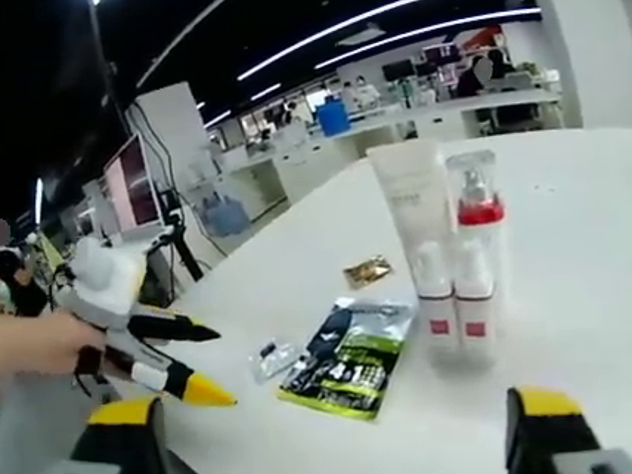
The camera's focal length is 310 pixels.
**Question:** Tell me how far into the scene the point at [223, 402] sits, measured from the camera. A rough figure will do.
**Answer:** 24 cm

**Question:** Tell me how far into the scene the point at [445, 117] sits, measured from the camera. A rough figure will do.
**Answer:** 211 cm

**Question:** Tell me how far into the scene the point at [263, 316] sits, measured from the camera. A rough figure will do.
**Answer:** 44 cm

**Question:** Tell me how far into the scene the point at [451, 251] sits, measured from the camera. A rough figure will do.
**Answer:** 20 cm

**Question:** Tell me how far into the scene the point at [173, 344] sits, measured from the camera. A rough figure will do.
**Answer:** 45 cm

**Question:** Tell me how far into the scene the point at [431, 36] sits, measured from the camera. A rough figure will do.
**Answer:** 432 cm

